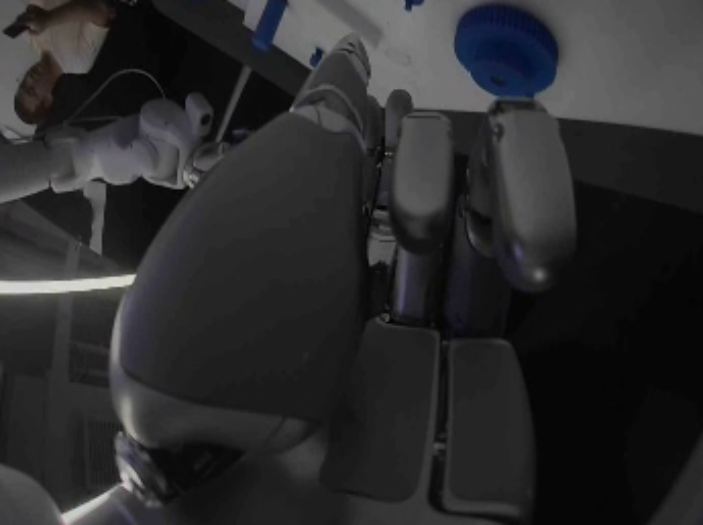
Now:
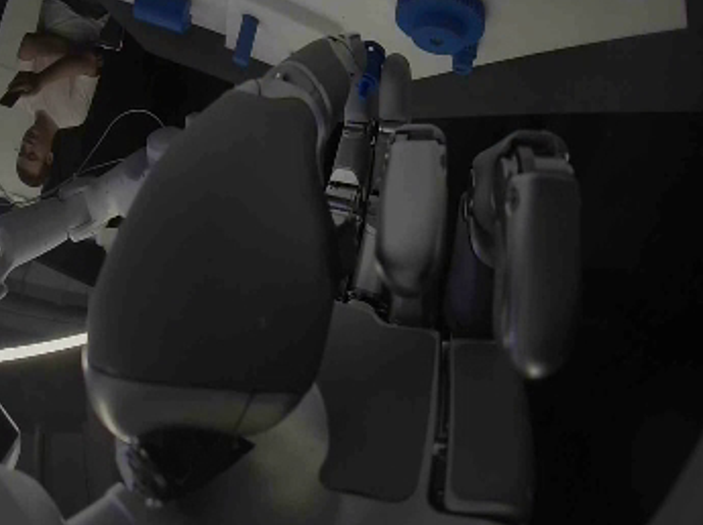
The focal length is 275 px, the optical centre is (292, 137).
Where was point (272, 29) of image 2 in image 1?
[301, 16]
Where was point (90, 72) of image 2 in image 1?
[100, 22]
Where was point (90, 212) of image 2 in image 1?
[74, 166]
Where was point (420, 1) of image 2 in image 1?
[491, 28]
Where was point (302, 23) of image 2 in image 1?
[338, 17]
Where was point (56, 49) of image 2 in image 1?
out of view
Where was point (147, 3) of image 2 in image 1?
out of view
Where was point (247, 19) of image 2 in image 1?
out of view
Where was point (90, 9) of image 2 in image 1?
out of view
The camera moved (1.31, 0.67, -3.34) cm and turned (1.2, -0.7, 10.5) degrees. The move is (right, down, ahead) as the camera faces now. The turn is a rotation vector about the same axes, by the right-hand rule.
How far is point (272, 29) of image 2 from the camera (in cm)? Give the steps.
In image 1: (301, 16)
Lens distortion: too large to triangulate
Depth by eye ≈ 23.4 cm
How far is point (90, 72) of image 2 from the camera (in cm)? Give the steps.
In image 1: (100, 22)
Lens distortion: too large to triangulate
Depth by eye ≈ 105.5 cm
